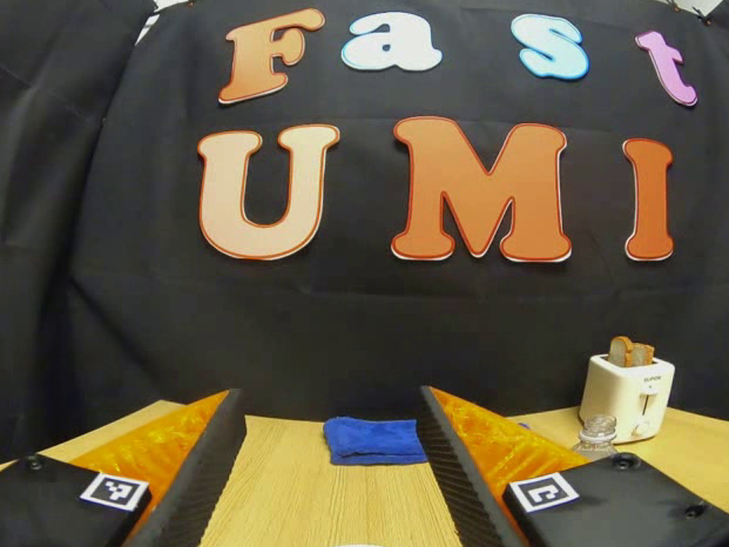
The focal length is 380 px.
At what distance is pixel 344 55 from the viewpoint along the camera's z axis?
0.76 metres

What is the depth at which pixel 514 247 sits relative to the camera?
2.319 feet

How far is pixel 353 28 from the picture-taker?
755mm

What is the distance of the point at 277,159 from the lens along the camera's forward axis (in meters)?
0.76

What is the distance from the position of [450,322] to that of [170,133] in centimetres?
82.8

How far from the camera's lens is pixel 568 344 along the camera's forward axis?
68.1 centimetres

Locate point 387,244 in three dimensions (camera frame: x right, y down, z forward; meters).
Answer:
(0.046, -0.062, 0.726)

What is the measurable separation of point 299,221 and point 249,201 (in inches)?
5.02

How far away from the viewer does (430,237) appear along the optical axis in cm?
71.8

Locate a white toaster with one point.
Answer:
(628,396)

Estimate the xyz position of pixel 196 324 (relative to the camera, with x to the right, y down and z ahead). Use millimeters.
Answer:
(-360, 135, 754)

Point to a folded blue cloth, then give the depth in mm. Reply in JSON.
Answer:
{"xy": [375, 440], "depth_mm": 594}

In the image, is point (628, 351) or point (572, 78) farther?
point (572, 78)

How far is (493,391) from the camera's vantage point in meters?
0.73

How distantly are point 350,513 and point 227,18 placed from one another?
1.33 meters

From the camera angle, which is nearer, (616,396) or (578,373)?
(616,396)

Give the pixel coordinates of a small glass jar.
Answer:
(596, 433)

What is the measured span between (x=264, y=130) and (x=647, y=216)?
87.5 centimetres

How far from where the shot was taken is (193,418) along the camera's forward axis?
12.5cm

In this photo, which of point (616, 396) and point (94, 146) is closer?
point (616, 396)
